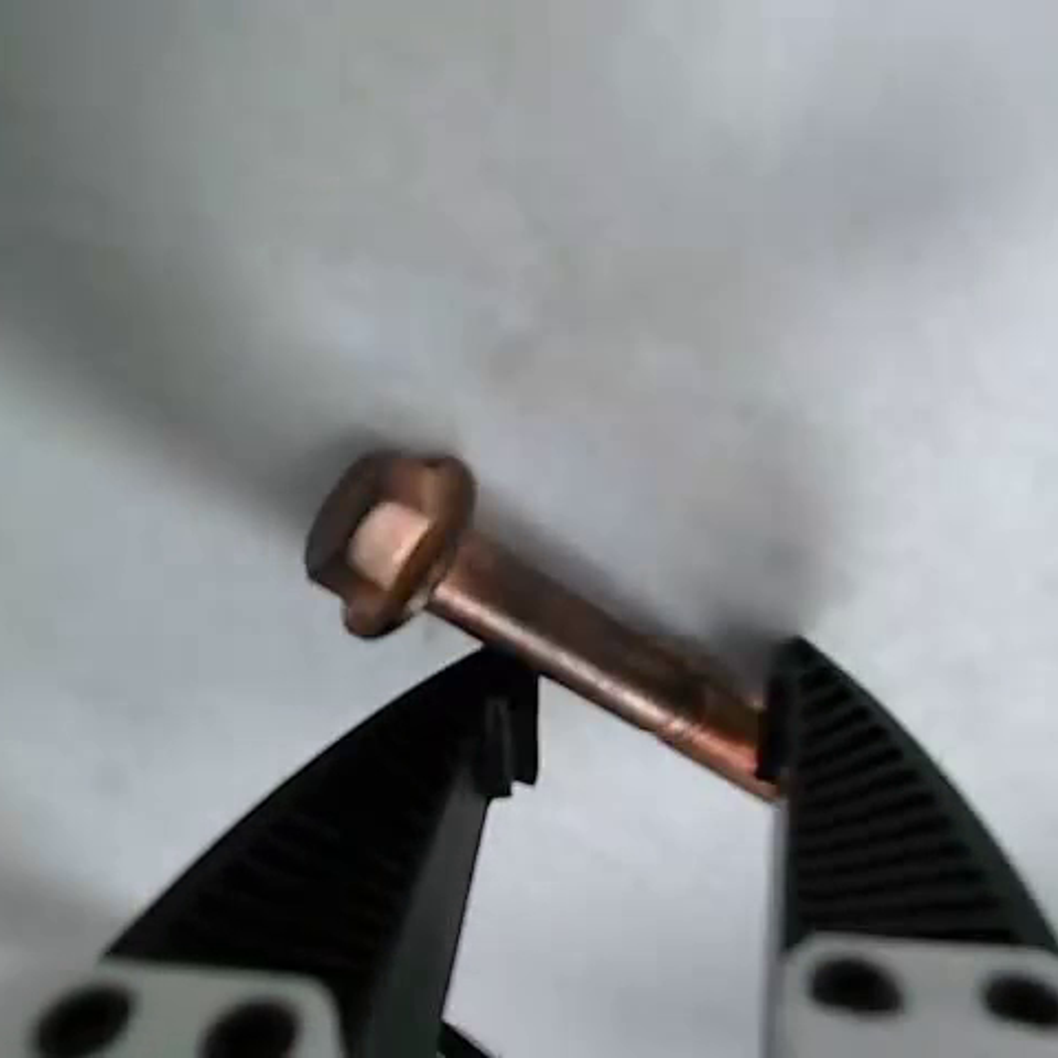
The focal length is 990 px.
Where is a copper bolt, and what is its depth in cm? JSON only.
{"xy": [393, 545], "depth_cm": 10.8}
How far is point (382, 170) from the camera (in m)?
0.087
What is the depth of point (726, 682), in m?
0.134
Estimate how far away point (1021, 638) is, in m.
0.119
